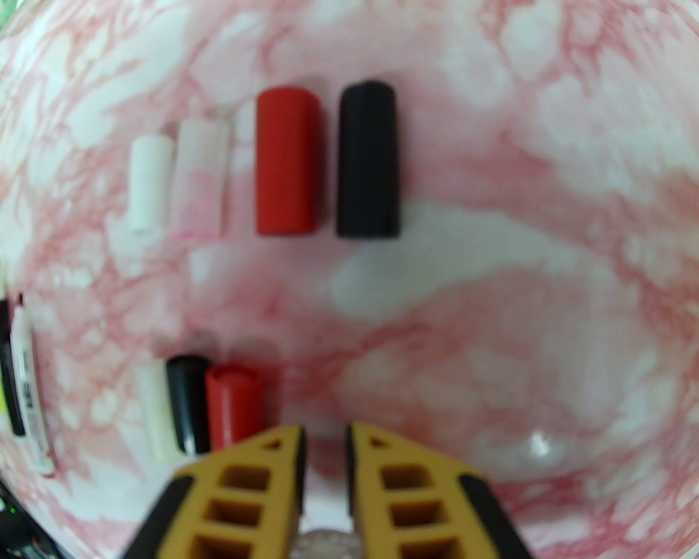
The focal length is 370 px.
The red cap at pixel <290, 156>: how wide?
Answer: ~0.6 inches
how far away is the white cap at pixel <151, 152> from the red cap at pixel <290, 156>
Answer: ~2.0 inches
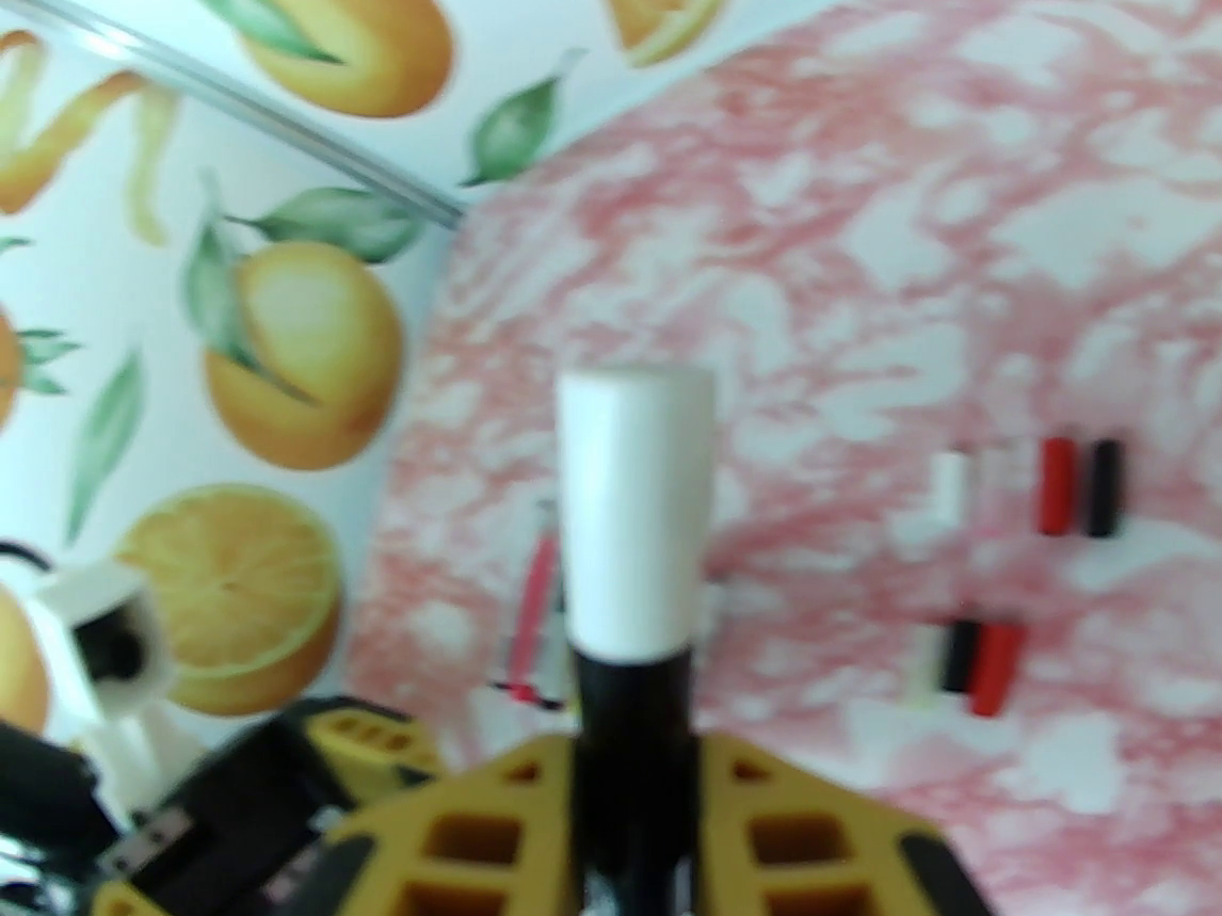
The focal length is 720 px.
The white cap at pixel <637, 429>: how wide?
Answer: ~0.6 inches
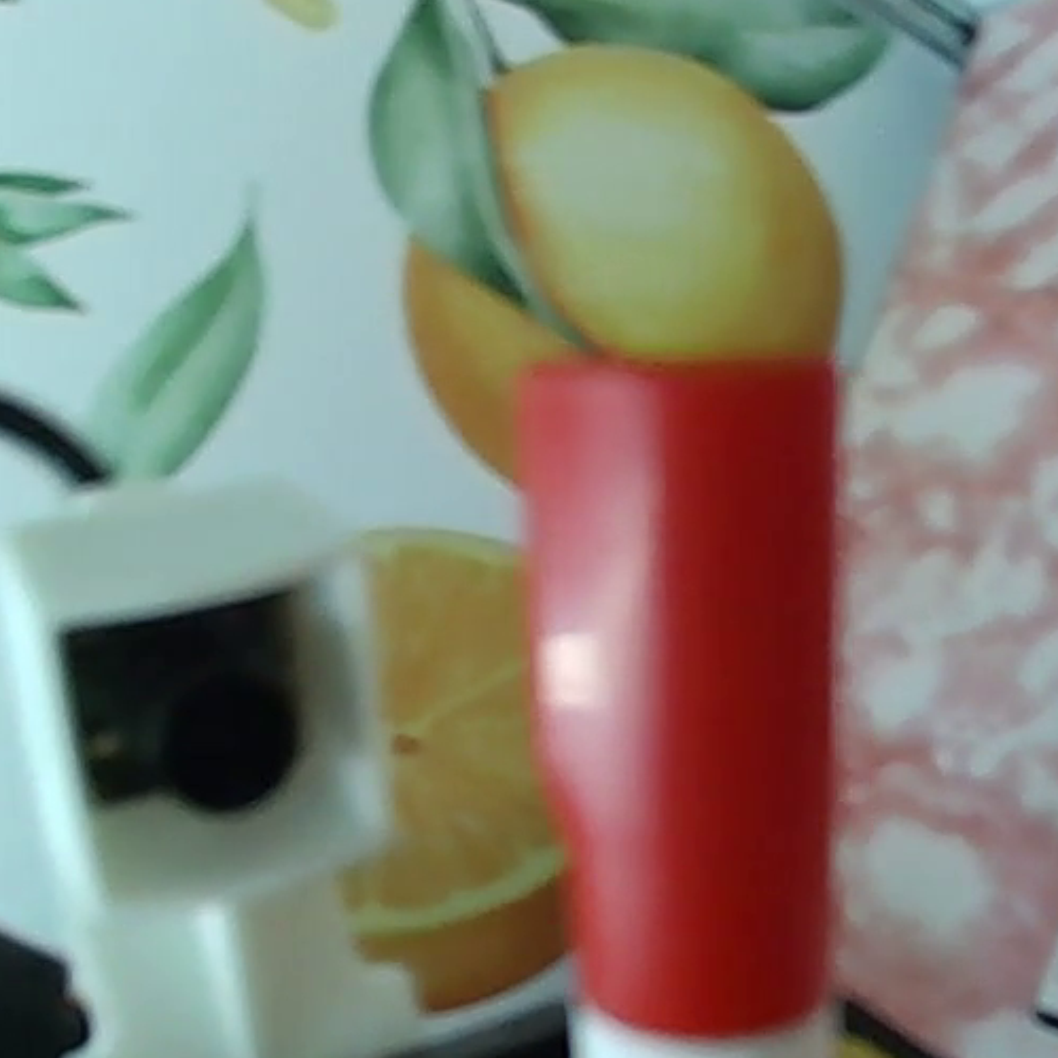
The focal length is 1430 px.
The small red pen cap: how wide?
Answer: ~0.6 inches
